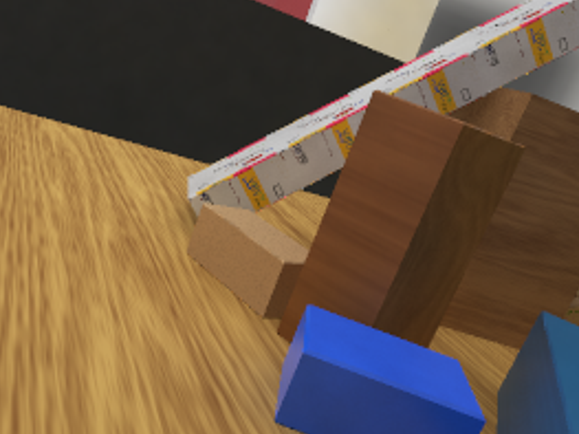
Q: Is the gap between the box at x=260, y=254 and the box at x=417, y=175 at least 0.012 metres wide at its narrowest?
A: nope
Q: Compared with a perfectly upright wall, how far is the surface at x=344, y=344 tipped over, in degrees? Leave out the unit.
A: 90
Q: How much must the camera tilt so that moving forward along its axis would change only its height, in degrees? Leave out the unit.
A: 78
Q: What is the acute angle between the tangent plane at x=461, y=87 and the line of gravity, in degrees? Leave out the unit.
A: 0
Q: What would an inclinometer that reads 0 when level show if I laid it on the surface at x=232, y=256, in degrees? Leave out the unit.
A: 90
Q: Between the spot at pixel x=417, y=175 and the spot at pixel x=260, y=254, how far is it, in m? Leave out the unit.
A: 0.085
